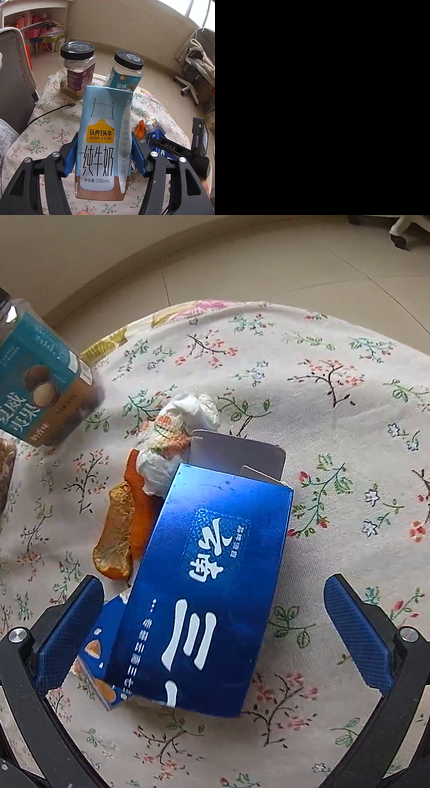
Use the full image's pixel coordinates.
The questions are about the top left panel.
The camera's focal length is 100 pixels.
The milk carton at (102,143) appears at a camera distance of 0.087 meters.
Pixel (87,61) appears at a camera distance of 0.245 meters.
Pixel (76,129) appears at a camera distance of 0.269 meters.
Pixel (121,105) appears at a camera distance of 0.098 meters.
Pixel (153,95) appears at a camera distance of 0.915 meters.
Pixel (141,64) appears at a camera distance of 0.268 meters.
